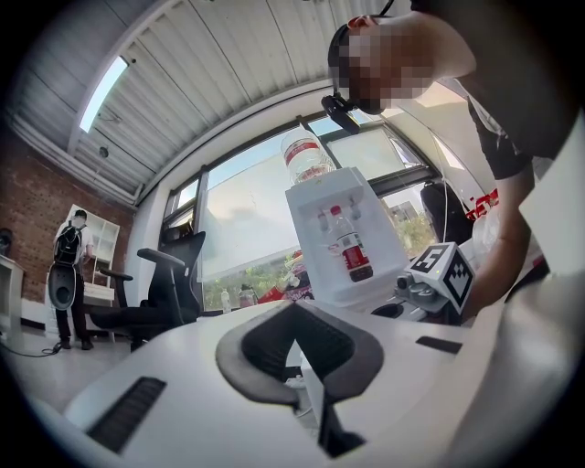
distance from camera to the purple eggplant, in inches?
I can't find the purple eggplant in this picture.

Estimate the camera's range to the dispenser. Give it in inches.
It's roughly 16.4 in from the lens.

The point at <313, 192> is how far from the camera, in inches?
18.2 in.

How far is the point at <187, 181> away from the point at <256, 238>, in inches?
The distance is about 76.4 in.

